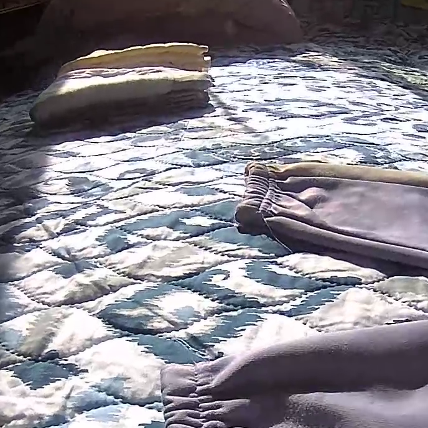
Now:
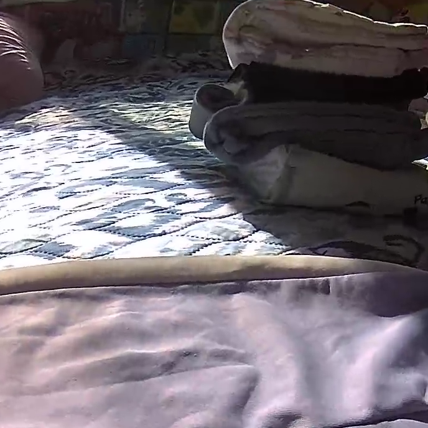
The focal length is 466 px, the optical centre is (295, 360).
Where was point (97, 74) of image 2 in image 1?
[333, 30]
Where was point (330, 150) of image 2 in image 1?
out of view
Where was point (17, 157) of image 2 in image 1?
[333, 88]
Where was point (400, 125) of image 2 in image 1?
out of view
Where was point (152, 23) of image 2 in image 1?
out of view
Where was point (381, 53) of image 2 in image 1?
out of view
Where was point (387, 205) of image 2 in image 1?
out of view
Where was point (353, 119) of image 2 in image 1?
out of view
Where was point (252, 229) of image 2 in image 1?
out of view
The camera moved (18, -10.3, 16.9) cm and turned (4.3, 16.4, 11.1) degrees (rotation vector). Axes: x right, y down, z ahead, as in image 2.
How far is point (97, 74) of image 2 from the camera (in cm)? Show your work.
In image 1: (333, 30)
Lens distortion: too large to triangulate
Estimated depth ≈ 124.3 cm
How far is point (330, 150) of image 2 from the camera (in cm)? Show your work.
In image 1: out of view, so can't triangulate
Estimated depth ≈ 43.6 cm
